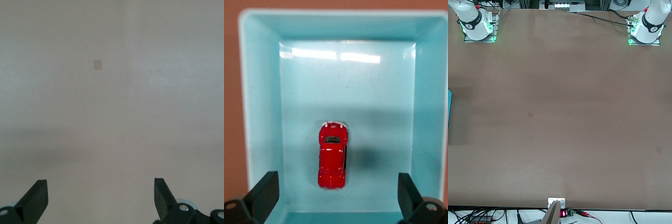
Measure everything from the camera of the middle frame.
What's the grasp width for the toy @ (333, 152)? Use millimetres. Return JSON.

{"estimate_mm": 42}

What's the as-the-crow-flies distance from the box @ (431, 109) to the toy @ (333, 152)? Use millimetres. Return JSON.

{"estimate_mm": 154}

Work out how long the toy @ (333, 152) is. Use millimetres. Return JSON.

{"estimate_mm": 105}

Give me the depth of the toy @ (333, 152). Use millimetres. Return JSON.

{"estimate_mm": 304}

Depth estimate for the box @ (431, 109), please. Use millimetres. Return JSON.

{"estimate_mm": 273}

